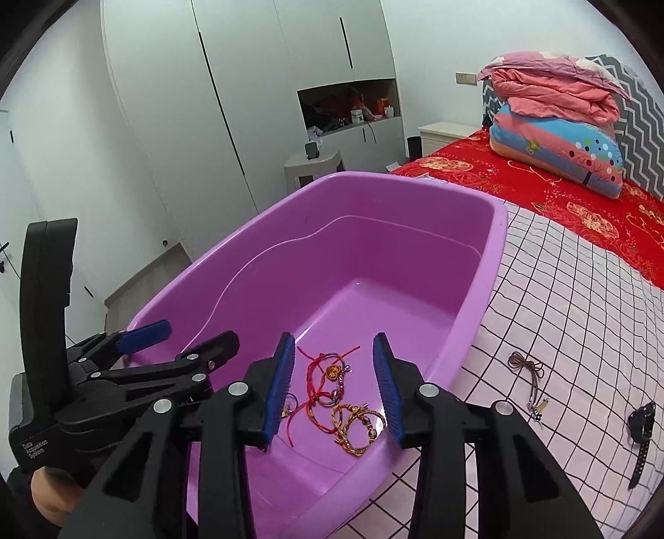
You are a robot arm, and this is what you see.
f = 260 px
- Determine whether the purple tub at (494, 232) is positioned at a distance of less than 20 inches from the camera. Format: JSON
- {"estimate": true}
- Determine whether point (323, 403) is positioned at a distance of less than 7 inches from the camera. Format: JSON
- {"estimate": false}
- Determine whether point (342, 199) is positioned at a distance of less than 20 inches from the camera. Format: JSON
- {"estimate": true}
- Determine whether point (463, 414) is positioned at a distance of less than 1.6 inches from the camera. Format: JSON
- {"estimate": false}
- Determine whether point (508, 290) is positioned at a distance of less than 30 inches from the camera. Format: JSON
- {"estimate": true}
